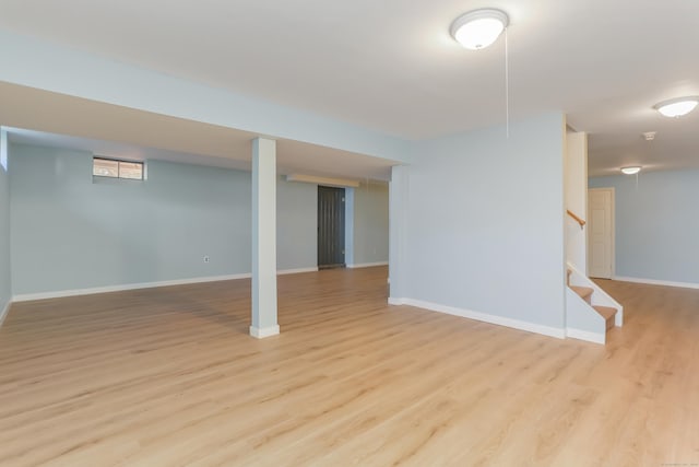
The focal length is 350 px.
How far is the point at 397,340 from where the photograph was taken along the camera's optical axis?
3676 mm

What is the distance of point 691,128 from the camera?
437 cm

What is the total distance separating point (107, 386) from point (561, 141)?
15.4 feet

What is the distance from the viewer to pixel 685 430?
2.06 metres

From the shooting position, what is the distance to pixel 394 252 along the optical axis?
5.38m

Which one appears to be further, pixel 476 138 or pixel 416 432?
pixel 476 138

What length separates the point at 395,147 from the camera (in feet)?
16.3

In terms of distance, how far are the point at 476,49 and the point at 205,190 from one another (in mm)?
6397

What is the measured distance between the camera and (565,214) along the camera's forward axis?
3793 millimetres

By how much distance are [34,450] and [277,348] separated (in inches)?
72.6

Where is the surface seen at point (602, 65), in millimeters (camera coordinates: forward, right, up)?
(2676, 1912, 1272)

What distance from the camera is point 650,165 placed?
6.75 meters

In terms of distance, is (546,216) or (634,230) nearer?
(546,216)

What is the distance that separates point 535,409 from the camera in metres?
2.31

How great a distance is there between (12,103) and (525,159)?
15.7 ft

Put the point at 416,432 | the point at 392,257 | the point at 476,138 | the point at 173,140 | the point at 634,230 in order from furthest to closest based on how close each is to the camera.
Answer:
1. the point at 634,230
2. the point at 392,257
3. the point at 476,138
4. the point at 173,140
5. the point at 416,432

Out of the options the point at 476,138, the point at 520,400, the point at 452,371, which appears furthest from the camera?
the point at 476,138

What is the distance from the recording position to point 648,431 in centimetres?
205

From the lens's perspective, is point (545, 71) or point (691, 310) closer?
point (545, 71)

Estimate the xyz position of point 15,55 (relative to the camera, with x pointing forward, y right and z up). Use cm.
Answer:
(231, -218, 116)

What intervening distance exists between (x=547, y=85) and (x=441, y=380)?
8.66ft

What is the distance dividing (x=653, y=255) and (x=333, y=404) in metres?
8.36

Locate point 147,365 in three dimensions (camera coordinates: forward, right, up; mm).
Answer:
(3000, -1709, -1121)
